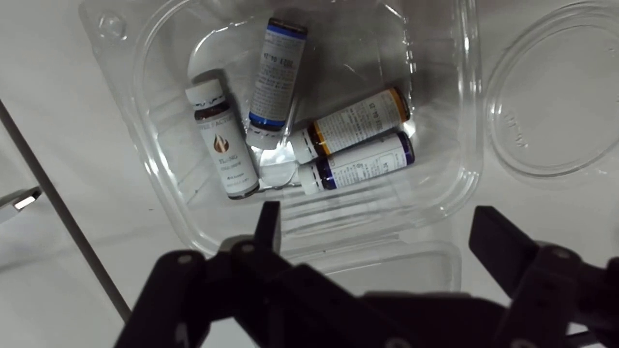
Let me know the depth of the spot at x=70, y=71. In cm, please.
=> Depth: 22.5 cm.
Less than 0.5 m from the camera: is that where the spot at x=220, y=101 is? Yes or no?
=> Yes.
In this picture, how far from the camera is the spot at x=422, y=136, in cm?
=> Looks like 25.4 cm.
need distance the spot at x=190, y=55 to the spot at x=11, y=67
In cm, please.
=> Estimated: 11.1 cm.
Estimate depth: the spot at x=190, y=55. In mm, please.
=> 225 mm from the camera.
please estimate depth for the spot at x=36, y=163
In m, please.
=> 0.246 m, roughly.
